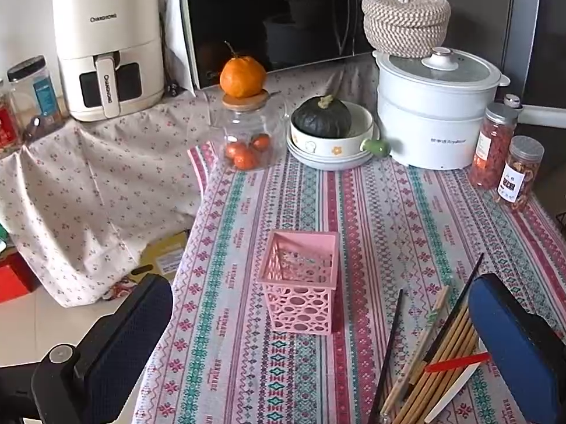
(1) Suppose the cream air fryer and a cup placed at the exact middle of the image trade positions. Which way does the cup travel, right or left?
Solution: Left
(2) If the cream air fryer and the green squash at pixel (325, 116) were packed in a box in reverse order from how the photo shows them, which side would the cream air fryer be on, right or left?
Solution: Right
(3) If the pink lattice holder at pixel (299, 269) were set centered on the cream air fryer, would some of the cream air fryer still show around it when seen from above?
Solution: Yes
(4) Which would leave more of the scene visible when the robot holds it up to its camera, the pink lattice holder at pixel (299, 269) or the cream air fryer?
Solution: The pink lattice holder
